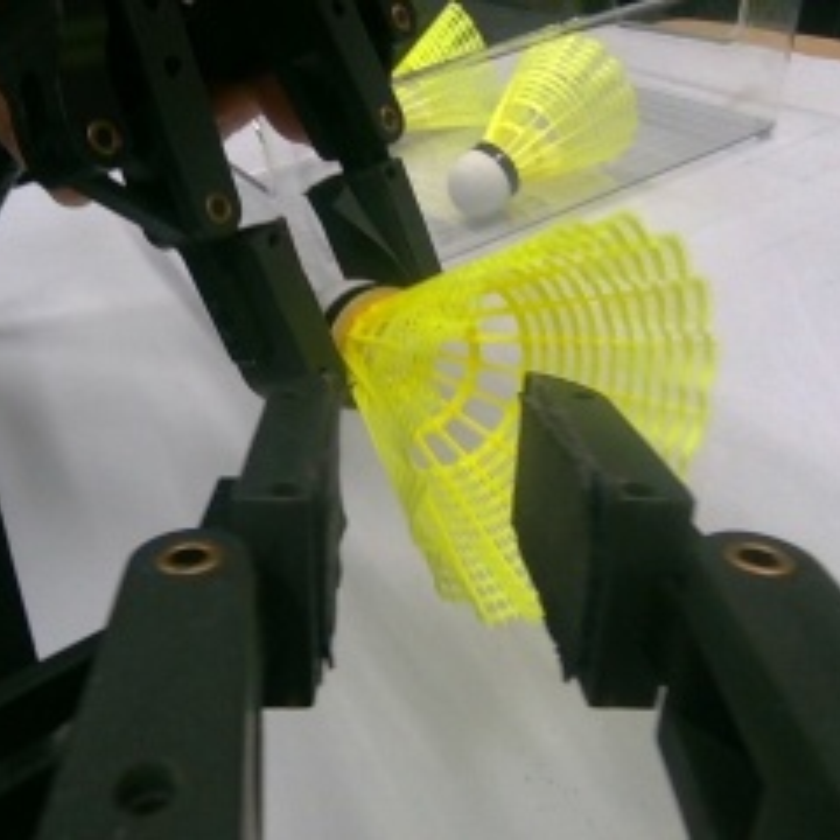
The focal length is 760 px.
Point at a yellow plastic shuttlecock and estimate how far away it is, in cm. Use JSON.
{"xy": [565, 124], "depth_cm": 30.0}
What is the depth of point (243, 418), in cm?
24.6
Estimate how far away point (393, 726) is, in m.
0.158
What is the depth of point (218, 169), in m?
0.130
